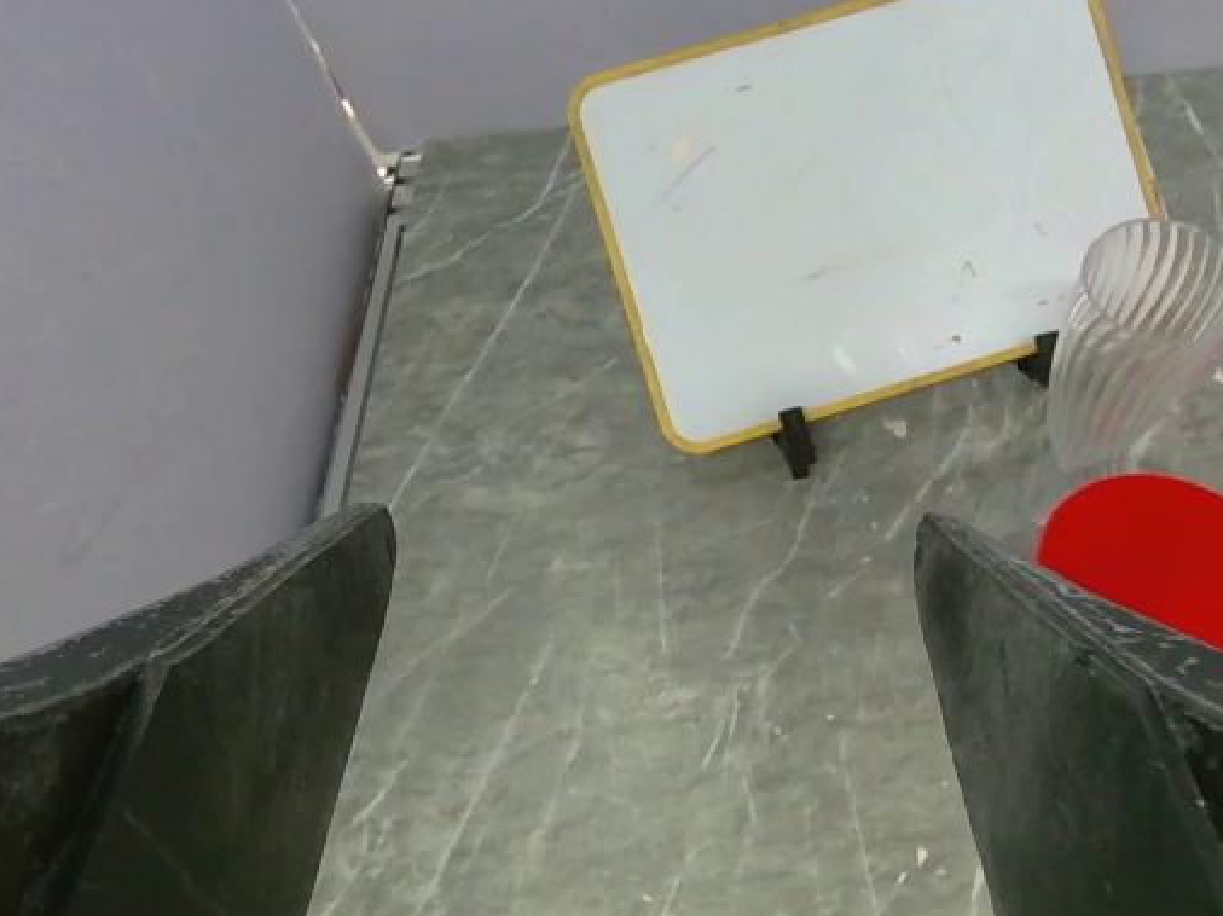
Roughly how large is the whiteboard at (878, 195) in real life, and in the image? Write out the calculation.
Actual size ≈ 29.9 cm
Edge pixels: (615, 274), (1131, 120)
Apparent size = √((1131 − 615)² + (274 − 120)²) = 538 px
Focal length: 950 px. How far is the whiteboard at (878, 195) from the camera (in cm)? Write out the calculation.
Distance from the camera = focal length × actual size / apparent size = 950 × 29.9 / 538 = 52.8 cm
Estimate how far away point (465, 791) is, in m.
0.47
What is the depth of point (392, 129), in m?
0.71
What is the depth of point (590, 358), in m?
0.59
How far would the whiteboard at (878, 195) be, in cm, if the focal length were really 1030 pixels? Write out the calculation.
Distance from the camera = focal length × actual size / apparent size = 1030 × 29.9 / 538 = 57.2 cm
